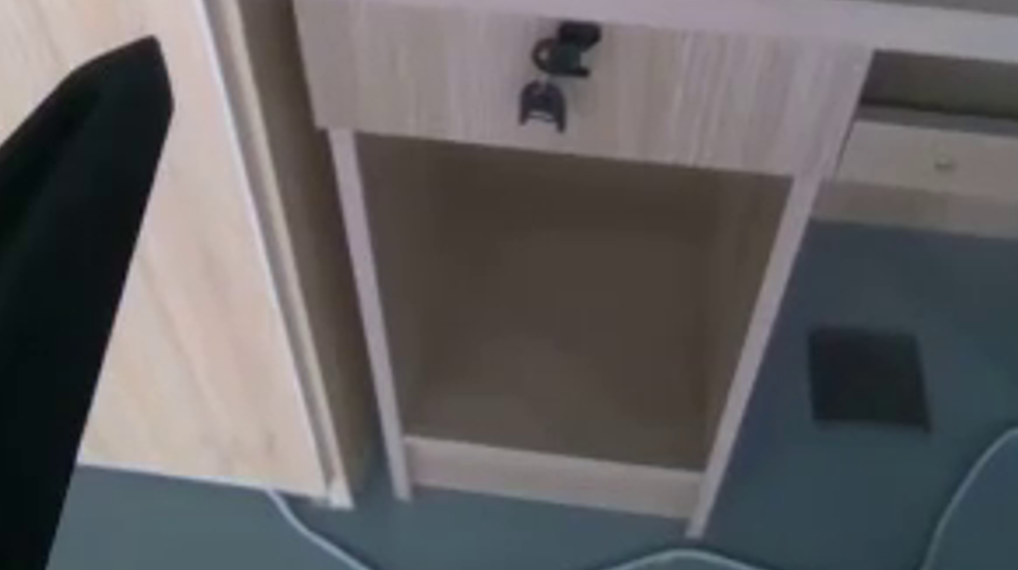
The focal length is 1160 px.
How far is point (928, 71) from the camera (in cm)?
58.1
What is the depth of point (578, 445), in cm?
95.0
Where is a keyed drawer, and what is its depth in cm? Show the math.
Position in the image: (701, 99)
Endpoints: (307, 62), (843, 113)
Apparent size = √((843 - 307)² + (113 - 62)²) = 538 px
Real size ≈ 27.2 cm
Distance from the camera = focal length × real size / apparent size = 1160 × 27.2 / 538 = 58.6 cm
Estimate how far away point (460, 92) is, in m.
0.593
